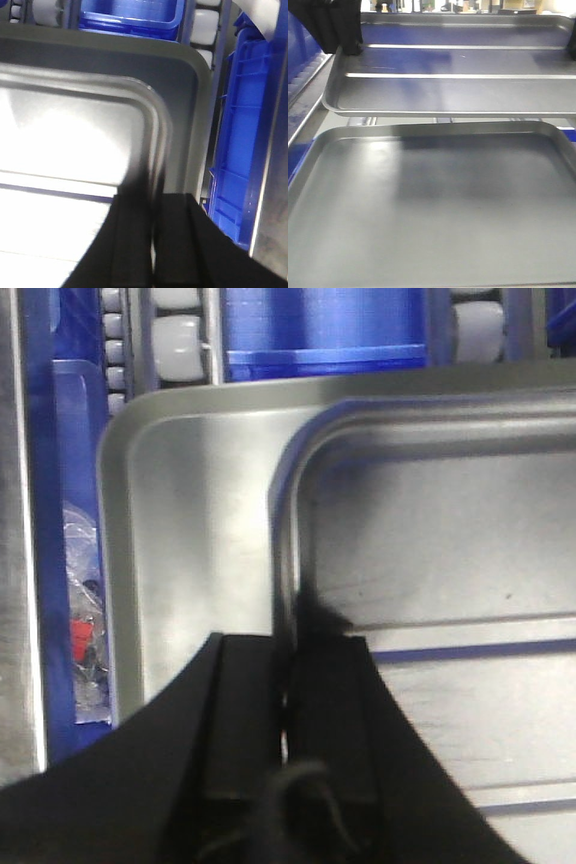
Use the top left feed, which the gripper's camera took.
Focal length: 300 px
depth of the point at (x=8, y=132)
~163 mm.
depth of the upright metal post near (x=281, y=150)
~225 mm.
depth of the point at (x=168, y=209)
~103 mm.
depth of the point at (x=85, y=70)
~253 mm.
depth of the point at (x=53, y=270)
~192 mm.
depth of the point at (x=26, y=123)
~161 mm.
